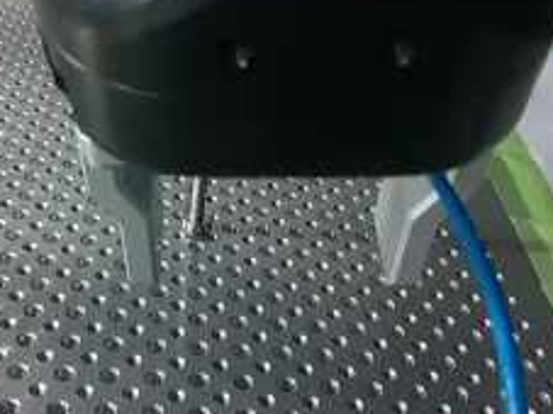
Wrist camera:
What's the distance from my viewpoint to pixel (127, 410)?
30.7 centimeters
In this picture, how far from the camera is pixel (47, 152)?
47.1 centimeters
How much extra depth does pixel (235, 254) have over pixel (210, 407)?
9.5 centimeters
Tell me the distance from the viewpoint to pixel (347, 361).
35.3 centimeters
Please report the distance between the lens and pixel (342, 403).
33.1 centimeters
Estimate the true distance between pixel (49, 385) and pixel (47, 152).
20.3 centimeters
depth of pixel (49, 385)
31.1 centimeters
